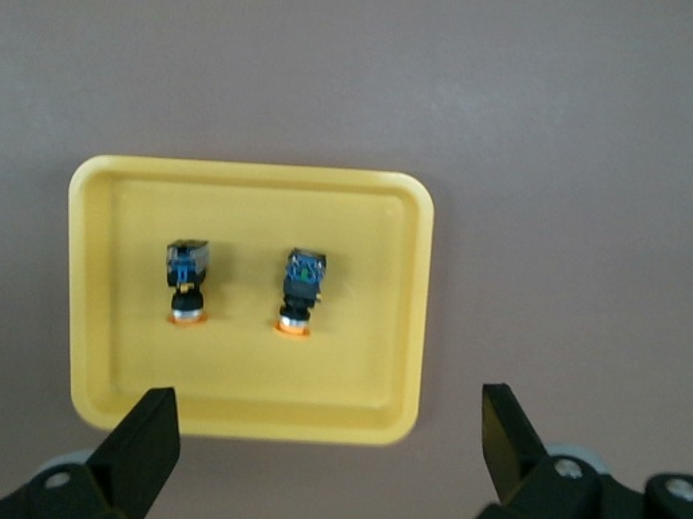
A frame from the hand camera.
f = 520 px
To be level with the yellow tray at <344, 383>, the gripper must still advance 13.4 in.
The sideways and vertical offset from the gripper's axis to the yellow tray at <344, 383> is 0.2 in to the left and 6.3 in down.
